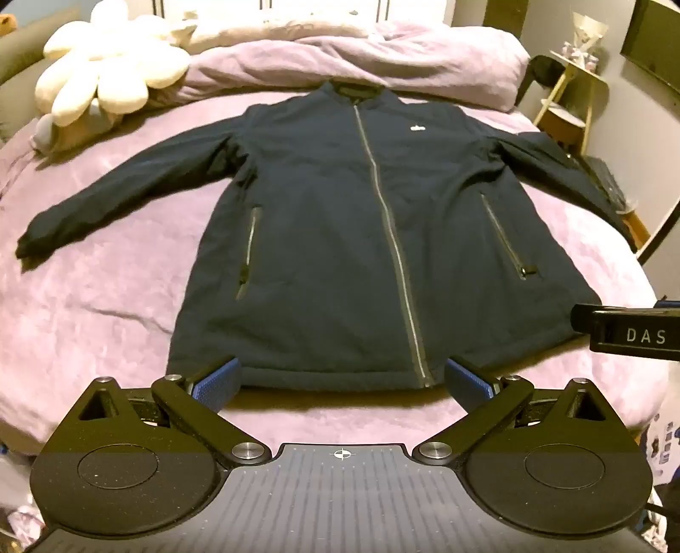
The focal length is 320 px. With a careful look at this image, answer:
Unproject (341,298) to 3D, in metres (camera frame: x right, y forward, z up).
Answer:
(0.001, 0.323, -0.017)

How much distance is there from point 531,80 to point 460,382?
2.712 meters

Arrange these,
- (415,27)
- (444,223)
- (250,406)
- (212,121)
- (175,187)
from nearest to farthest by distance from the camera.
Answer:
(250,406) → (444,223) → (175,187) → (212,121) → (415,27)

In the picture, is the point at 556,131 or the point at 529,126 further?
the point at 556,131

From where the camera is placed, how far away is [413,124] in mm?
590

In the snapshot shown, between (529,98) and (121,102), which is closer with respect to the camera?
(121,102)

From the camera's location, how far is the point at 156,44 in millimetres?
601

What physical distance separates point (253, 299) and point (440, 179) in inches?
13.27

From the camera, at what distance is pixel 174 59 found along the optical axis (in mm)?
613

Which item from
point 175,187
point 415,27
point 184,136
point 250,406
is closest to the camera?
point 250,406

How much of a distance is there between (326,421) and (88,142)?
903mm

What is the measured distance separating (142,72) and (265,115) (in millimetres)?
436

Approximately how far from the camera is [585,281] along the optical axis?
1.152 feet

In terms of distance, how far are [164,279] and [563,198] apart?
704 mm

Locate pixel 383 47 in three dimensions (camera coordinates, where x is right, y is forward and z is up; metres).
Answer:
(0.121, 0.710, 0.661)

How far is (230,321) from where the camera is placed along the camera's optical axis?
289 mm

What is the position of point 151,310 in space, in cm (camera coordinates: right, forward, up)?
(-22.3, 32.7, -3.4)

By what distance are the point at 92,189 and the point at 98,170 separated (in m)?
0.166

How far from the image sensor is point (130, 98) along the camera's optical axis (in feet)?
1.848

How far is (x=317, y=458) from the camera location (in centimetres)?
5.6

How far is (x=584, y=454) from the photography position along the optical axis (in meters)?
0.044

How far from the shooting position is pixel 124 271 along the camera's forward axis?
35.2 cm
